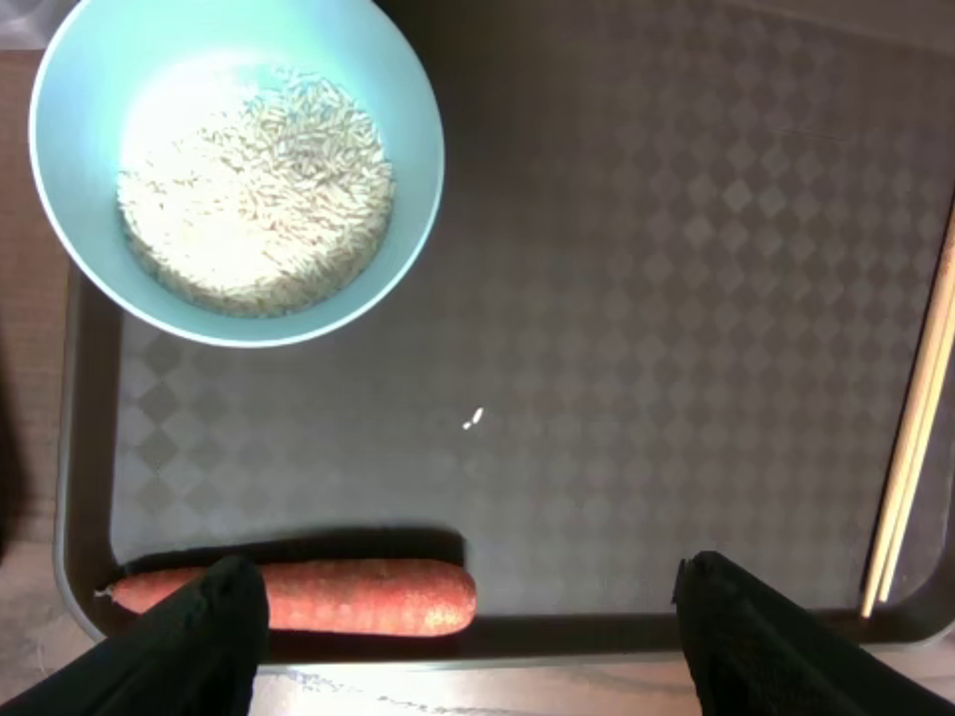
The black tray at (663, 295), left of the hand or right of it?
right
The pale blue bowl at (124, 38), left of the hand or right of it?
left
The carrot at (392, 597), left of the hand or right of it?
left
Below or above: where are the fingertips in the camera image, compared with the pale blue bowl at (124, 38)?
below
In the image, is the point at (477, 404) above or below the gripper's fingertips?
above
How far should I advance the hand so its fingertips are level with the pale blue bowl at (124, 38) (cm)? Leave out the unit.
15
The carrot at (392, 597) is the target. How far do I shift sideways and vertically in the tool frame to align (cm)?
3 to the left; 11 down
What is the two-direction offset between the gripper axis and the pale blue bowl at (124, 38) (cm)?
11 to the left; 7 up
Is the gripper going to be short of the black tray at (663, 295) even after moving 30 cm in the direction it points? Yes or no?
no
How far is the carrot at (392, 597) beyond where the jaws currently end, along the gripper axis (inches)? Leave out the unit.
4
